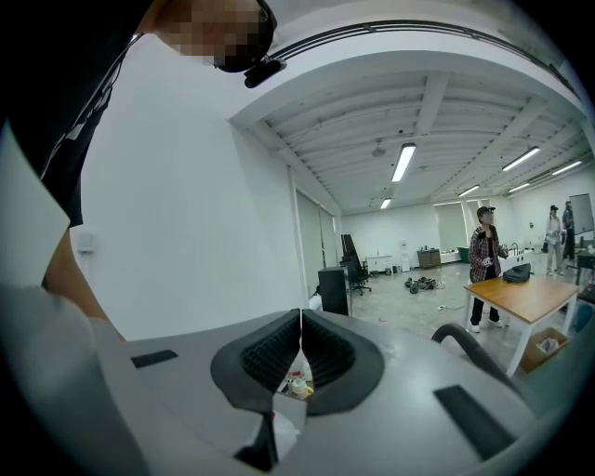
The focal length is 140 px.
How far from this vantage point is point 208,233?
0.822 meters

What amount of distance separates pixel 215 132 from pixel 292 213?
1.308m

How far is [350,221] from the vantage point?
17.583 ft

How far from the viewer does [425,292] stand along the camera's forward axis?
8.613 ft

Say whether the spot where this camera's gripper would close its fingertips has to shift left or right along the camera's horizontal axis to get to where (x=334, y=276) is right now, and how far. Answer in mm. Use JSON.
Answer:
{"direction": "right", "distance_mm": 506}

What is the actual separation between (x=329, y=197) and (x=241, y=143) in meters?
3.117

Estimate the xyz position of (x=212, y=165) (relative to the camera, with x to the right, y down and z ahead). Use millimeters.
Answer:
(-645, -558, 864)

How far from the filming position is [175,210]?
63.2 cm

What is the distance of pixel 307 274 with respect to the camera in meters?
2.612

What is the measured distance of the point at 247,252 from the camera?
112.0cm

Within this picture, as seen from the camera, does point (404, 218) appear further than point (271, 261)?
Yes

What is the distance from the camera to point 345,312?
190.1cm

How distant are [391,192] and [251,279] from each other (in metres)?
4.506

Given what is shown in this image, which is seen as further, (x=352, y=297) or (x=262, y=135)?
(x=352, y=297)

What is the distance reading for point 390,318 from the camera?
204.6 centimetres

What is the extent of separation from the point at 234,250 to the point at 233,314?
1.550 feet

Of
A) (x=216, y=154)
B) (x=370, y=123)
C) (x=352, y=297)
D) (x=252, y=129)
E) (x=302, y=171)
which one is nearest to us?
(x=216, y=154)

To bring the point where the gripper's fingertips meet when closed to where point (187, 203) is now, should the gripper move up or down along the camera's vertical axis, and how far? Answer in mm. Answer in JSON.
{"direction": "up", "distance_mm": 280}

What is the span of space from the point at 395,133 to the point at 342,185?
5.949 feet

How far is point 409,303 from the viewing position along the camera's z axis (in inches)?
93.15

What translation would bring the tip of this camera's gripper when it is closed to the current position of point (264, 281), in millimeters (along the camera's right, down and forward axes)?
(-323, 322, 1145)

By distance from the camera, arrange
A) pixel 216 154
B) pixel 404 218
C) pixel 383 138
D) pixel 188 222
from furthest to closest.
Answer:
1. pixel 404 218
2. pixel 383 138
3. pixel 216 154
4. pixel 188 222

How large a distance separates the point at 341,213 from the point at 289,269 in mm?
4357

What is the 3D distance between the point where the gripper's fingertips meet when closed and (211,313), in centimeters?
93.8

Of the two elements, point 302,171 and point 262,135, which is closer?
point 262,135

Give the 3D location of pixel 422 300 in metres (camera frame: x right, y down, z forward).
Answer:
(2.597, 1.275, 2.293)

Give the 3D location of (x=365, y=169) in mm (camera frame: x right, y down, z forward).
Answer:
(1329, -1442, 2525)
